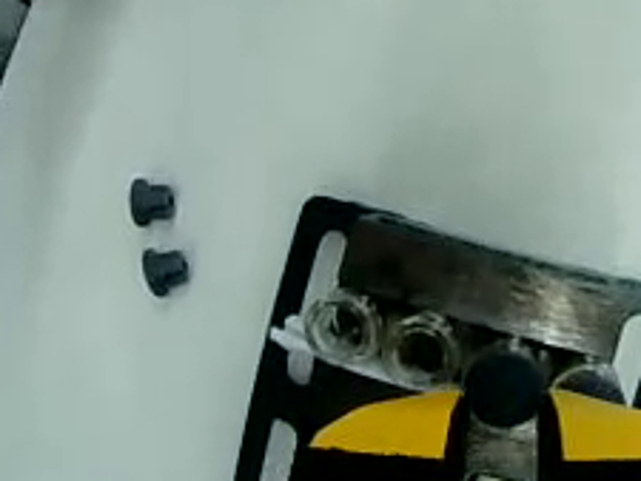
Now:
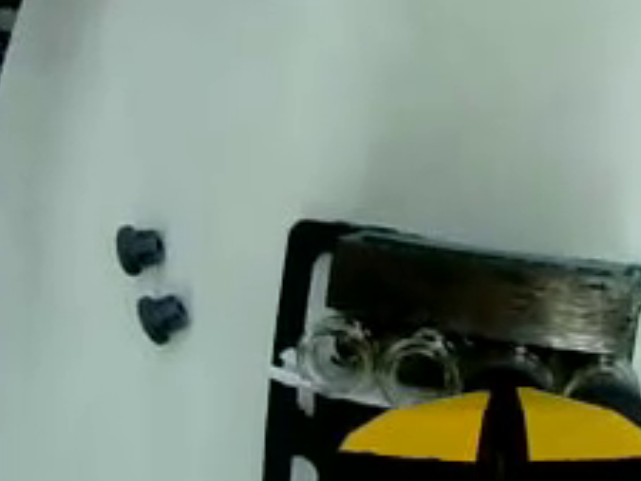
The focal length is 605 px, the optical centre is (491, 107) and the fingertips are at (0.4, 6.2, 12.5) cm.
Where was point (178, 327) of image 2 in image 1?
[179, 282]
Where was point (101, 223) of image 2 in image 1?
[115, 172]
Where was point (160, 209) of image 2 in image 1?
[176, 166]
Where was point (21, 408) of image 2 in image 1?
[7, 342]
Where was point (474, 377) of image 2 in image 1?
[473, 363]
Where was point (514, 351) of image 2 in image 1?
[509, 342]
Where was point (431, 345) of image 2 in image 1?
[433, 327]
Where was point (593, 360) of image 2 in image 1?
[580, 358]
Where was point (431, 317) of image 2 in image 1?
[435, 301]
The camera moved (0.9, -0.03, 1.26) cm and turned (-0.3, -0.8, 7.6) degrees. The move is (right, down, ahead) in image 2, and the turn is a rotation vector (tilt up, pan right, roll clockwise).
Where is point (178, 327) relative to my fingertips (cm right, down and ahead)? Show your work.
Match in image 1: (179, 282)
Lens distortion: too large to triangulate
Estimated depth ≈ 18.6 cm
Right of the camera ≈ -11.2 cm
Down from the camera ≈ 7.9 cm
Offset = (right, down, depth) - fingertips = (-11.2, 7.9, 18.6) - (0.4, 6.2, 12.5) = (-11.6, 1.7, 6.1) cm
If I closed now, would that point be between the fingertips? no
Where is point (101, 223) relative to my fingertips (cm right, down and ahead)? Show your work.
Match in image 1: (115, 172)
Lens distortion: too large to triangulate
Estimated depth ≈ 20.2 cm
Right of the camera ≈ -15.5 cm
Down from the camera ≈ 4.6 cm
Offset = (right, down, depth) - fingertips = (-15.5, 4.6, 20.2) - (0.4, 6.2, 12.5) = (-15.9, -1.6, 7.7) cm
If I closed now, would that point be between the fingertips? no
